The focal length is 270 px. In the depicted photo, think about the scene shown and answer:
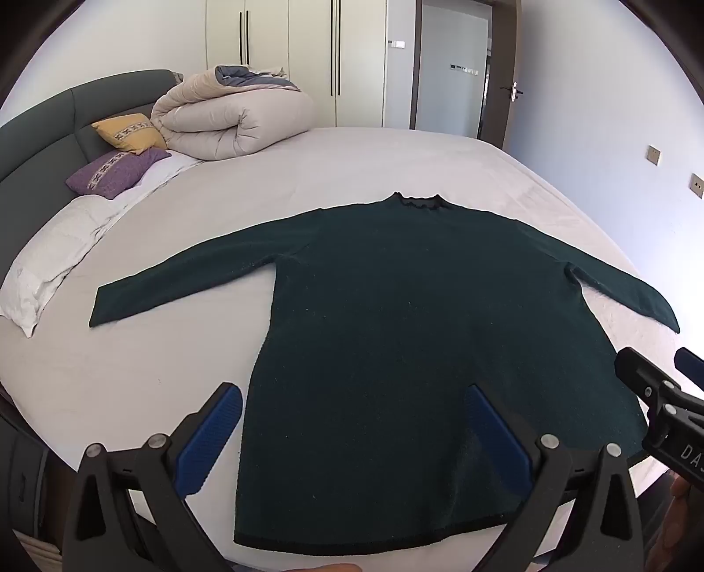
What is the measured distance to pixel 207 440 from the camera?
8.0cm

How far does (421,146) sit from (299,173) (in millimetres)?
613

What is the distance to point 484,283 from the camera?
1.146 feet

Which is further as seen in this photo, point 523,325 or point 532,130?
point 532,130

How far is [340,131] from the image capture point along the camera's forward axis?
4.122 ft

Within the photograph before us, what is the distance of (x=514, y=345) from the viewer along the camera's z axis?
27.6 cm

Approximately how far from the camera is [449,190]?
61.3cm

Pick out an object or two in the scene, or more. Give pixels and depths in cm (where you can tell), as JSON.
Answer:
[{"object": "purple pillow", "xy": [115, 172]}, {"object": "white bed", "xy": [352, 163], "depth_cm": 77.1}, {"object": "dark headboard", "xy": [40, 132]}, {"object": "rolled beige duvet", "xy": [233, 119], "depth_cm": 92.5}, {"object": "yellow pillow", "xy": [128, 132]}, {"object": "white pillow", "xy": [53, 260]}]

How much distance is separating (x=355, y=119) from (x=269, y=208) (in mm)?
2296

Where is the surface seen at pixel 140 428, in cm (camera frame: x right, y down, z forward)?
(-22.6, 13.3, 20.7)

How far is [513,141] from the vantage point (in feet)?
5.43

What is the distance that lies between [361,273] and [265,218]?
274 mm

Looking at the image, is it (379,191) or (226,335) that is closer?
(226,335)

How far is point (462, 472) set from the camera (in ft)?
0.57

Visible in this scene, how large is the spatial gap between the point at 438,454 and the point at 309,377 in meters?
0.13

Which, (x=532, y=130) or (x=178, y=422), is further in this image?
(x=532, y=130)

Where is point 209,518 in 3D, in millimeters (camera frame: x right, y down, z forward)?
(-119, 180, 155)

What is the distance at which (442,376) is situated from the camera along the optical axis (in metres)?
0.25
